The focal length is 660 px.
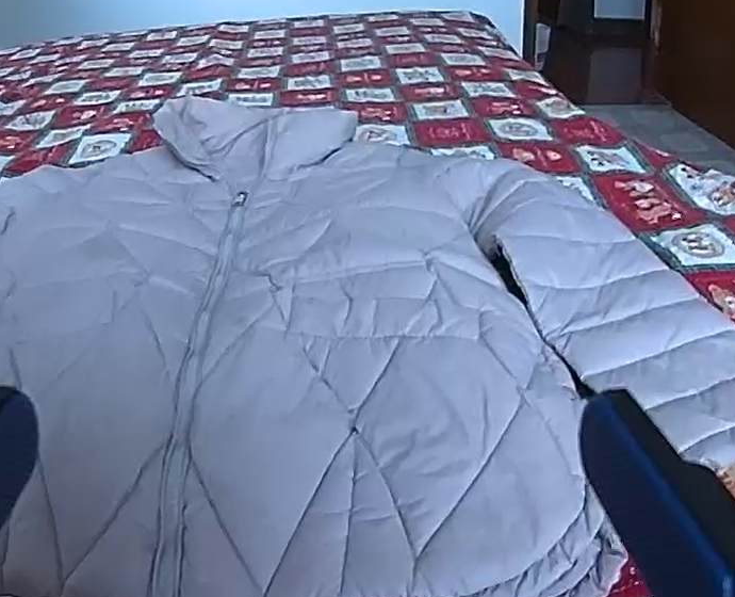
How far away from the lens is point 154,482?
13.75 inches

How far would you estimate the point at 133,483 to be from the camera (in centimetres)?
34.7

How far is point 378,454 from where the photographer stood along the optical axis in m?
0.359

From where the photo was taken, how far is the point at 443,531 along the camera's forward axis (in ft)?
1.040

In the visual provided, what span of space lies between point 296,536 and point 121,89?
0.998 metres

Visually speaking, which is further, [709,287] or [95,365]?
[709,287]

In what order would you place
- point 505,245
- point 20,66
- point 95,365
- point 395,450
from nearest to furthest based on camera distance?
point 395,450
point 95,365
point 505,245
point 20,66

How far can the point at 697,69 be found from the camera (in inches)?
97.97

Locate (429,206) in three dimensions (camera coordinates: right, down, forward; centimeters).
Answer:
(5.3, -7.7, 54.3)

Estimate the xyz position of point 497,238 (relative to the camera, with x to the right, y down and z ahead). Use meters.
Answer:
(0.099, -0.044, 0.484)

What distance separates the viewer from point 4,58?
56.78 inches

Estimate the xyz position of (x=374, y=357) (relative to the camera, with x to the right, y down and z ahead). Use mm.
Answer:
(5, 37, 412)

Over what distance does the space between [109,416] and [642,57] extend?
428.0 centimetres

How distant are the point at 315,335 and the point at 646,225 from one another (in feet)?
1.231

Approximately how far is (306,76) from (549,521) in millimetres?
963

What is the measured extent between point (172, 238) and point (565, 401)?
1.149ft

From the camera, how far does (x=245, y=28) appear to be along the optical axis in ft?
5.002

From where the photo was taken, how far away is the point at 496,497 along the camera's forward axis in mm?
325

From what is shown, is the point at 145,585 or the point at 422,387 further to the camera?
the point at 422,387

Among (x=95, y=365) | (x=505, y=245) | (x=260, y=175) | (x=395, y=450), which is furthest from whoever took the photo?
(x=260, y=175)

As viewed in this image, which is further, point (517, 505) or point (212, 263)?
point (212, 263)

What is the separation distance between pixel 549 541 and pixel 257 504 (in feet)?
0.508

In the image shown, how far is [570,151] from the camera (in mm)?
780
